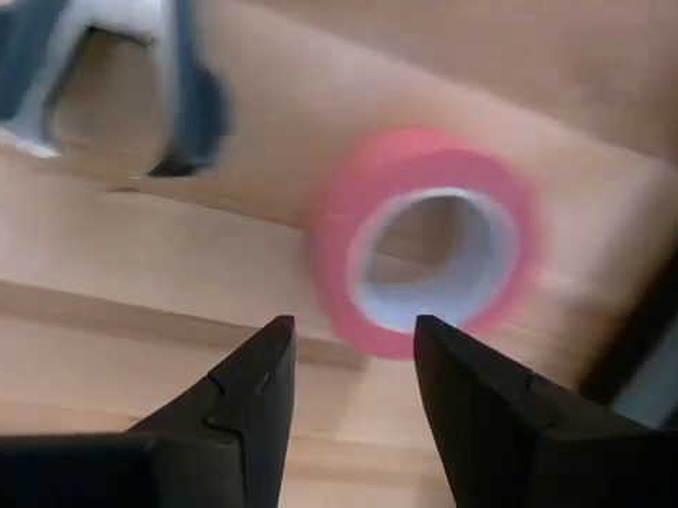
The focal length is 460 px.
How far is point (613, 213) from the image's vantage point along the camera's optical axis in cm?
15.1

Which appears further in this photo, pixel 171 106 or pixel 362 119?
pixel 362 119

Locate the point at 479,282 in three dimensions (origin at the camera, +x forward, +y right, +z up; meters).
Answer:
(0.128, 0.038, -0.008)

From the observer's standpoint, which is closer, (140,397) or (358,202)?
(358,202)

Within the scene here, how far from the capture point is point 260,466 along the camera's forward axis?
7.0cm

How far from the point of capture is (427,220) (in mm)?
130

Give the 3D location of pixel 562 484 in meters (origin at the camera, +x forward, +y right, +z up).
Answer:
(0.055, 0.026, -0.027)

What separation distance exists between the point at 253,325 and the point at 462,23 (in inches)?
4.06

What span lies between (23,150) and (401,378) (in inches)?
5.36

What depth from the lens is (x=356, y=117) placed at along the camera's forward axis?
121 millimetres

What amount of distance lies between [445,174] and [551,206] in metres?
0.06

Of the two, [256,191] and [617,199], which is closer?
[256,191]

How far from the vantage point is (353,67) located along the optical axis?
0.378 ft

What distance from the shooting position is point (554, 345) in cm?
17.4

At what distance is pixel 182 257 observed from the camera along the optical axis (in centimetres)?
12.9

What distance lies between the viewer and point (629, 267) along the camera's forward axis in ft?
0.54

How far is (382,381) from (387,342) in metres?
0.05
